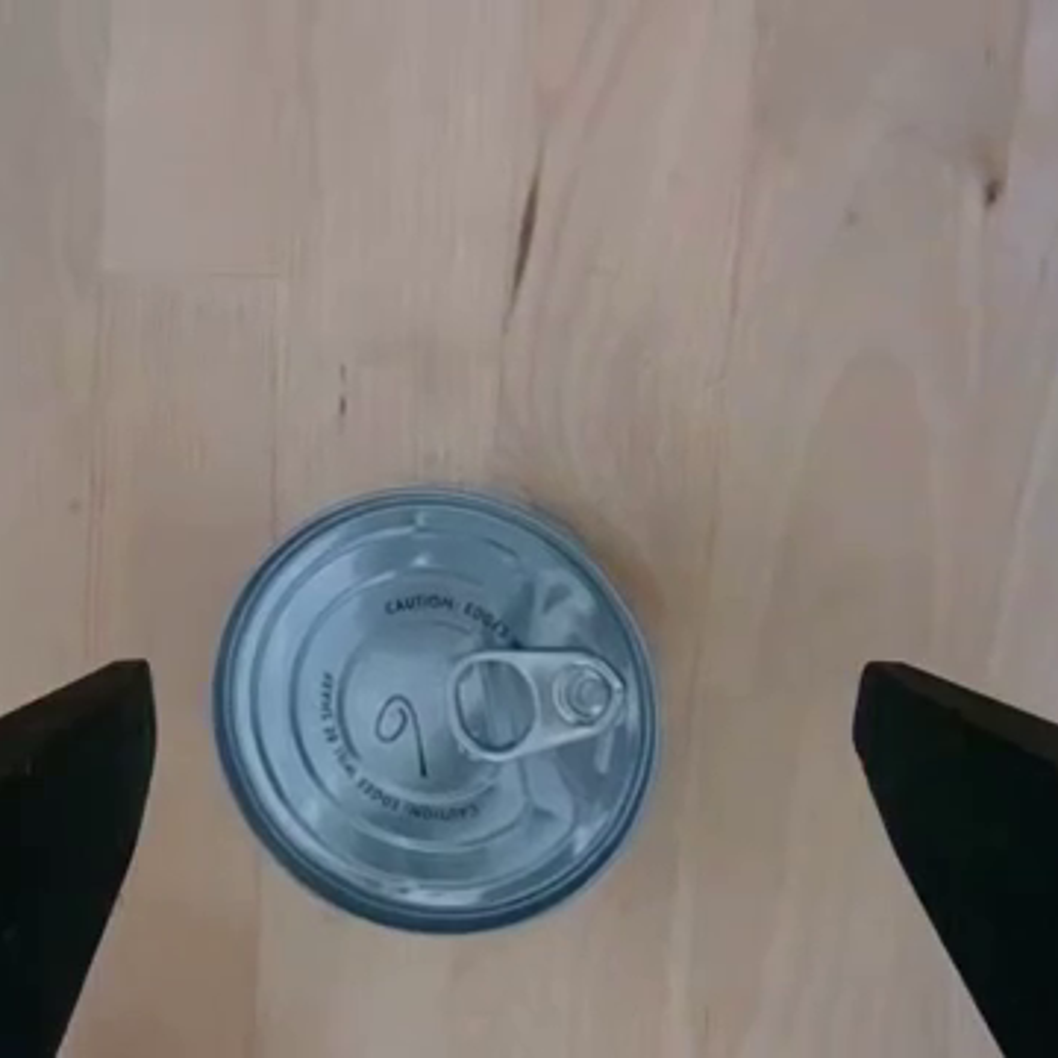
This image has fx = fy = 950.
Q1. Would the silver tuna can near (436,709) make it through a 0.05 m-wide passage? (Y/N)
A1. N.

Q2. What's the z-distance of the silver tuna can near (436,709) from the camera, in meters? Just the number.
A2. 0.173

